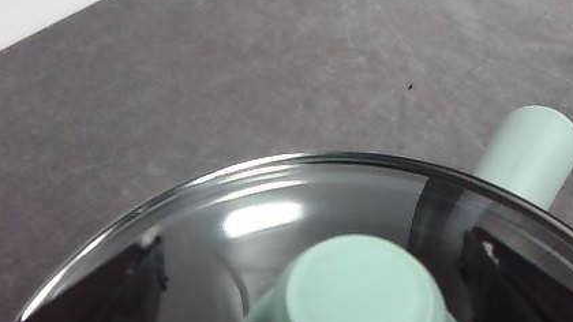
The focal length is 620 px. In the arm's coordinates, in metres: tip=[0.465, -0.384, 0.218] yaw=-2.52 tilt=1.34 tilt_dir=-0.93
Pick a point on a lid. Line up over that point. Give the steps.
Lid: at (277, 225)
Going straight down, the gripper lands at: (319, 250)
Error right in the picture: about -0.016 m
Error up in the picture: about 0.052 m
Picture right, in the arm's axes = (cos(yaw), sin(yaw)) = (cos(-2.52), sin(-2.52)) = (-0.813, -0.582)
Picture up, in the arm's axes = (-sin(yaw), cos(yaw)) = (0.582, -0.813)
Move = error right * picture right + error up * picture up = -0.016 * (-0.813, -0.582) + 0.052 * (0.582, -0.813) = (0.043, -0.033) m
Target = tip + move = (0.465, -0.384) + (0.043, -0.033) = (0.508, -0.417) m
Distance to move = sqrt(0.043^2 + (-0.033)^2) = 0.054 m
Lined up before the move (within 0.02 m)? 0.054 >= 0.02, so no
